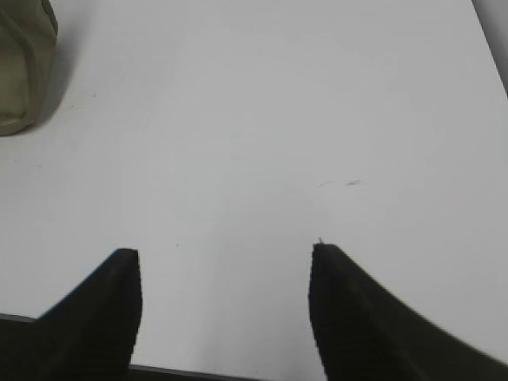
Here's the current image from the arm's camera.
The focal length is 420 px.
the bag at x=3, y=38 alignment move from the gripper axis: 18.3 cm to the left and 4.2 cm up
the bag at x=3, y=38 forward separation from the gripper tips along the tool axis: 28.7 cm
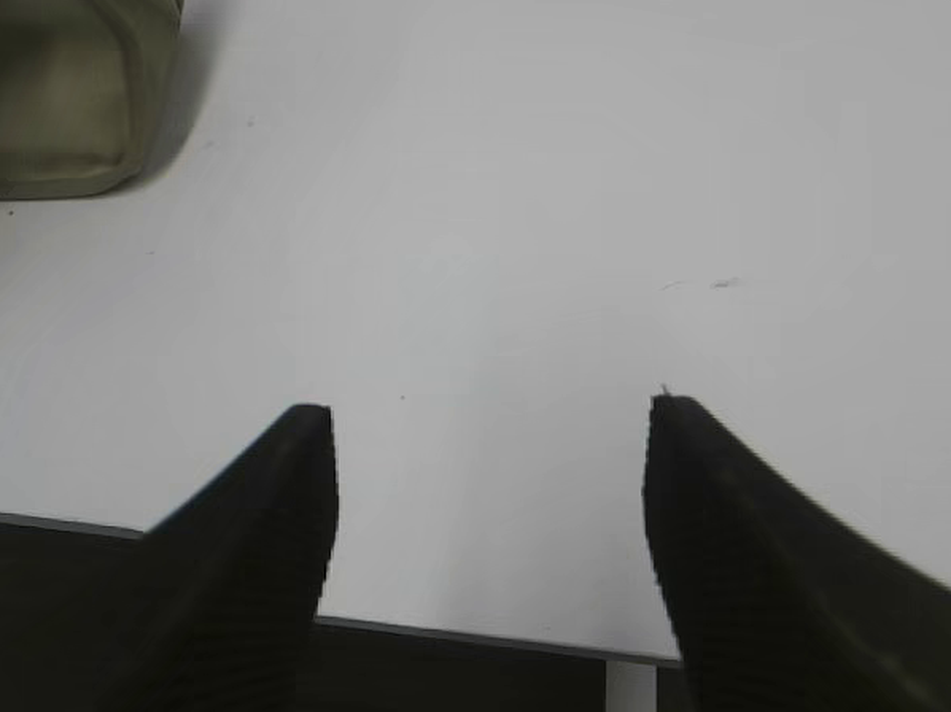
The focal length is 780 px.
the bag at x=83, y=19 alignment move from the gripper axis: 18.3 cm to the left and 4.2 cm up
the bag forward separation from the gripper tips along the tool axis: 28.7 cm
